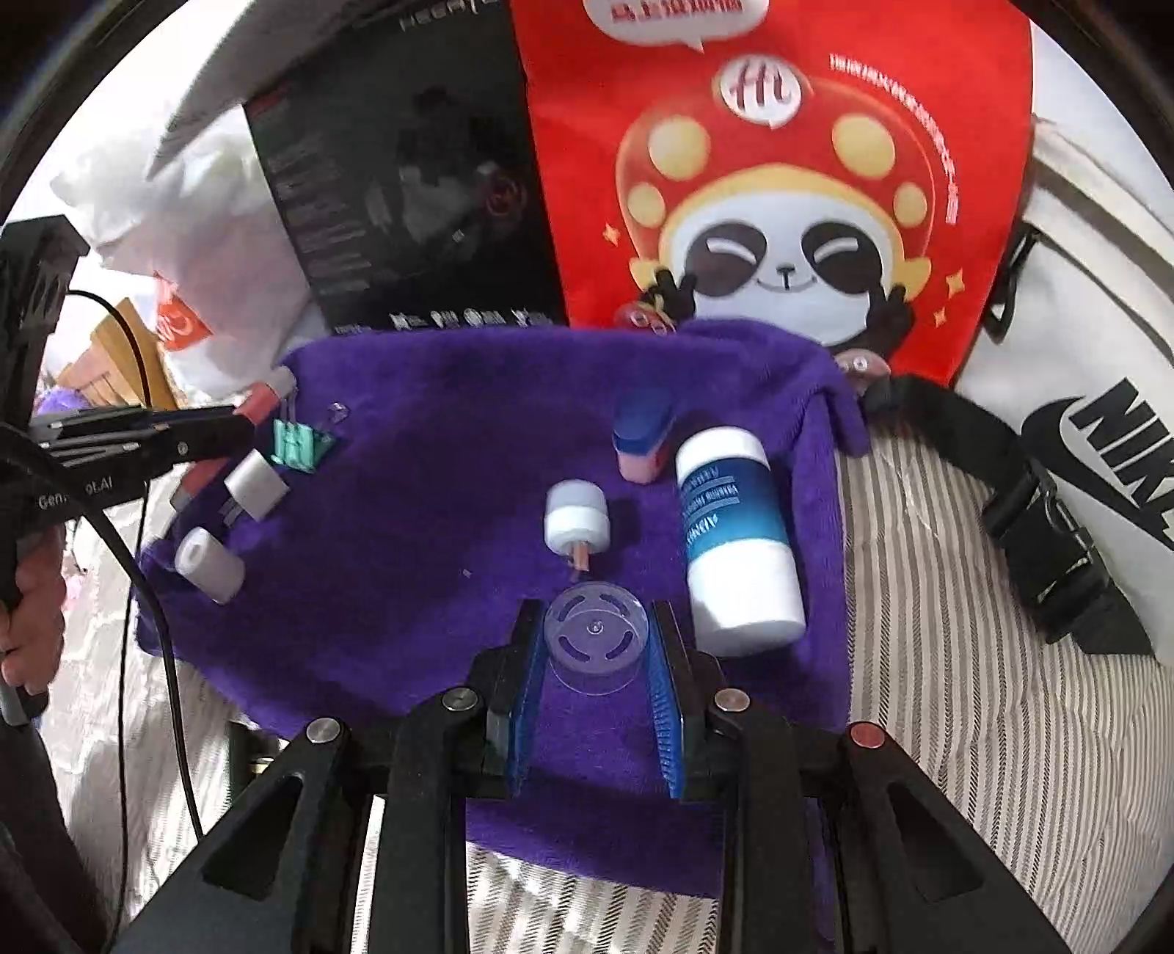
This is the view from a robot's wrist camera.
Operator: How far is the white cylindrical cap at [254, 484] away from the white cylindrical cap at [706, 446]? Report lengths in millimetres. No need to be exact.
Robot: 229 millimetres.
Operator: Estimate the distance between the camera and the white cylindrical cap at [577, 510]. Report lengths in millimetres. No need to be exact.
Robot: 161 millimetres.
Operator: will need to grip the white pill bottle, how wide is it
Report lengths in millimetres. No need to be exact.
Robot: 34 millimetres.
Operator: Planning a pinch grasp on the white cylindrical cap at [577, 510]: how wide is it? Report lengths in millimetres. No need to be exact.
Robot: 23 millimetres.
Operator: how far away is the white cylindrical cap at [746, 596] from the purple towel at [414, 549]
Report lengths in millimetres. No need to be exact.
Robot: 137 millimetres.
